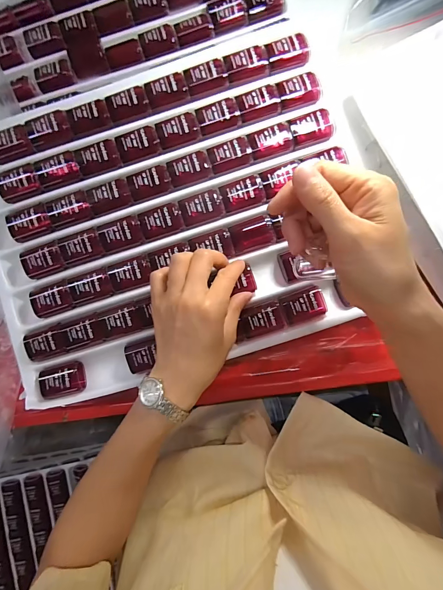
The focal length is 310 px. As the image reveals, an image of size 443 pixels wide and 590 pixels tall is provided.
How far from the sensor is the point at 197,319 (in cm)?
24.9

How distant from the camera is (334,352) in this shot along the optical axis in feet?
1.253

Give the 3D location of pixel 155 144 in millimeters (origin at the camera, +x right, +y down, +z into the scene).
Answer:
(-69, -154, 310)

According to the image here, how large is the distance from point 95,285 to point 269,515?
0.249 meters

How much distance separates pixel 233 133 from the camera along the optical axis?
314 millimetres

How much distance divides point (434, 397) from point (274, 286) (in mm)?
160

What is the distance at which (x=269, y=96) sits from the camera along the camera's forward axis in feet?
1.028

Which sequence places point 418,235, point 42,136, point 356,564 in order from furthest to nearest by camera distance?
point 418,235 → point 42,136 → point 356,564

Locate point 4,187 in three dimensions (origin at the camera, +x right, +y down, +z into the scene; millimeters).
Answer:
(-222, -110, 302)

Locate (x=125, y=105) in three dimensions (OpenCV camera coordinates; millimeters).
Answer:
(-98, -193, 308)

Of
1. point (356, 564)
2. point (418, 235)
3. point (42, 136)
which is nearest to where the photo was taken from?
point (356, 564)

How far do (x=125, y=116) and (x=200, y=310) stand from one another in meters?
0.222

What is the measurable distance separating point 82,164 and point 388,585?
1.302 feet

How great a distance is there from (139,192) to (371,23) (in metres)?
0.321

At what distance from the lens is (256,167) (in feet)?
1.035

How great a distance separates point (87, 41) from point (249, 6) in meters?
0.193

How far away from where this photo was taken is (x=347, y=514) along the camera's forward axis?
0.223 meters

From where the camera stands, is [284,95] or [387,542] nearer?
[387,542]

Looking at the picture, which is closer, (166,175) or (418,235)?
(166,175)

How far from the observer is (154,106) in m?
0.312

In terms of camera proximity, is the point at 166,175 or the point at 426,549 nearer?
the point at 426,549

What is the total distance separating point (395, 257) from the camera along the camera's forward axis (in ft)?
0.634

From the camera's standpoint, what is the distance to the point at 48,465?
597 mm
